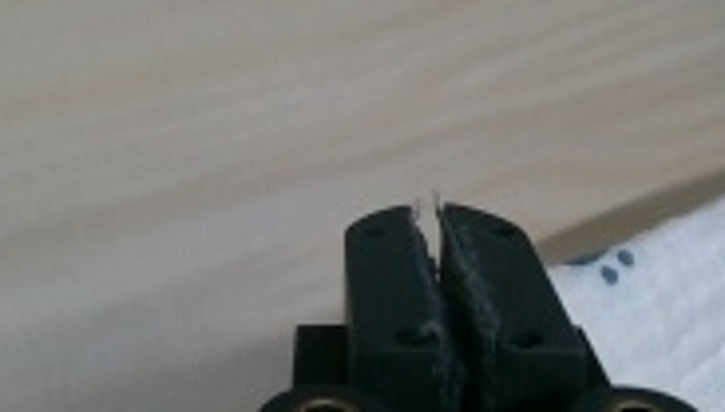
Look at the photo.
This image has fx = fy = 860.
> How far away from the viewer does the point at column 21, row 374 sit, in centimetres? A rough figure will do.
13
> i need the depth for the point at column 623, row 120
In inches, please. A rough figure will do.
9
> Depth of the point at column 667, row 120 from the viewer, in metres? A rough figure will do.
0.25
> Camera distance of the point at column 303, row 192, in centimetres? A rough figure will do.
18
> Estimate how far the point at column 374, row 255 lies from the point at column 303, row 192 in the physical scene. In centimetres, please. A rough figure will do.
8
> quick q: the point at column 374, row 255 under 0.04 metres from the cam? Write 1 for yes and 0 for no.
0
